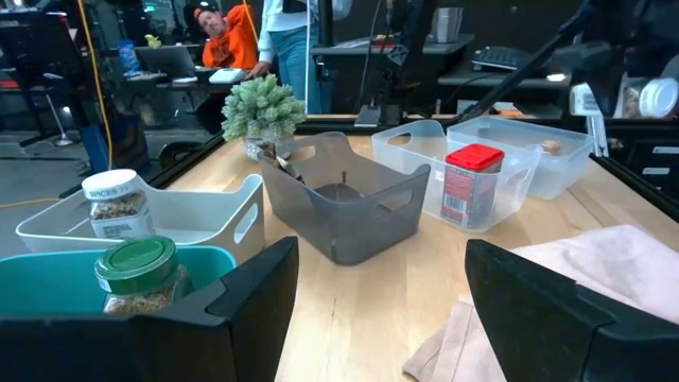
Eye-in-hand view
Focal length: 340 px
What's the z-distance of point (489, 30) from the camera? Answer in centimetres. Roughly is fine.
162
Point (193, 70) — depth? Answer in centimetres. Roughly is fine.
215
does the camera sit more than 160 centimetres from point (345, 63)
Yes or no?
no
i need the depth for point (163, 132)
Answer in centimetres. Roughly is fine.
358
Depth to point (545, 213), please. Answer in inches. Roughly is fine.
18
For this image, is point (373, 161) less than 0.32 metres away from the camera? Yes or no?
no
